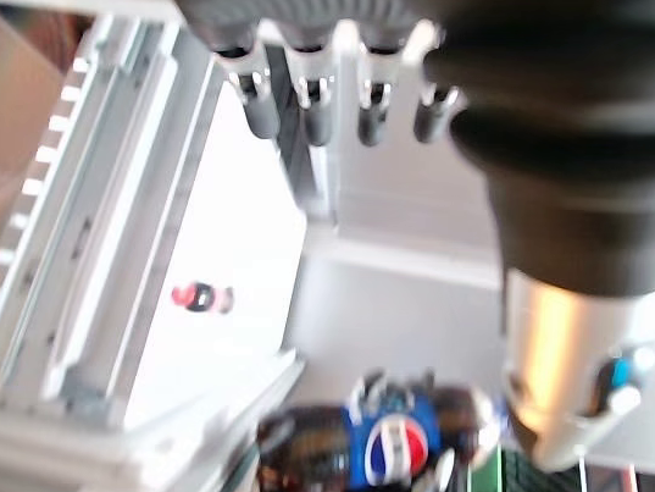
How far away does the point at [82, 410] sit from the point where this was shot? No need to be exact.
The camera is 29 cm from the point at [82, 410].
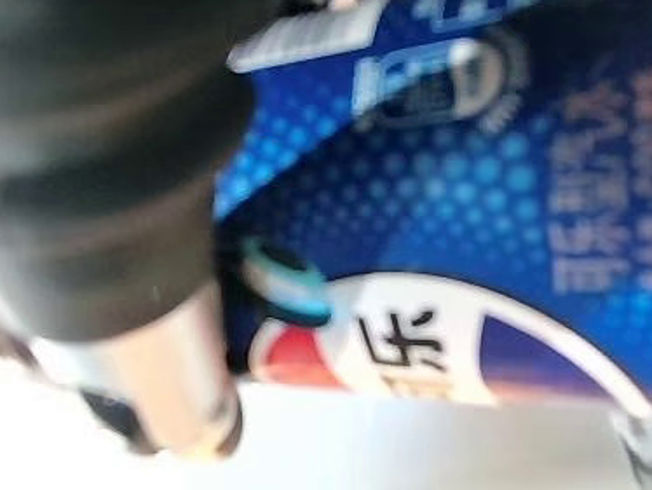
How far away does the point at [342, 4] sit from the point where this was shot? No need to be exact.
The camera is 9 cm from the point at [342, 4].
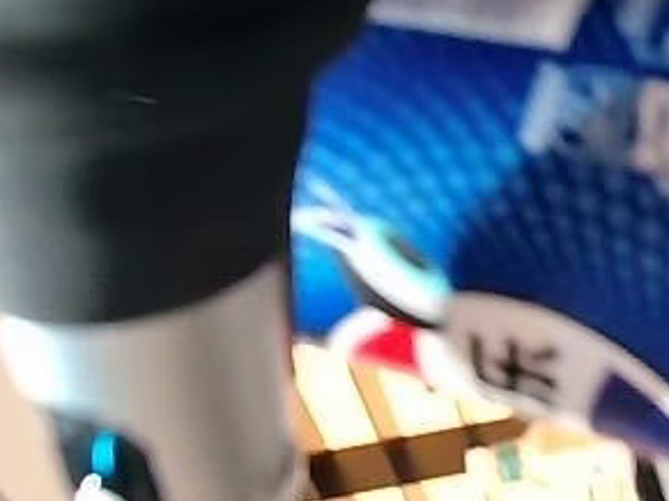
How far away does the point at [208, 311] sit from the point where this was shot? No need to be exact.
The camera is 7 cm from the point at [208, 311].
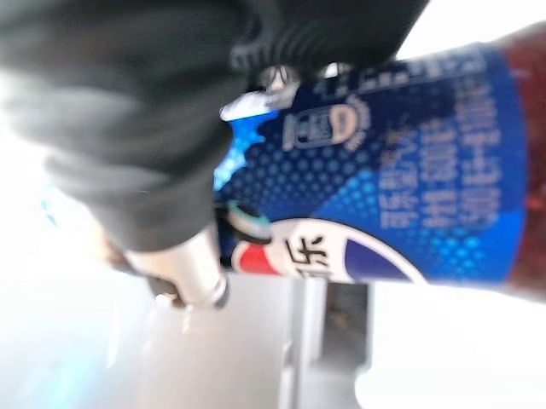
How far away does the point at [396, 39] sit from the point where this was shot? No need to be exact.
The camera is 7 cm from the point at [396, 39].
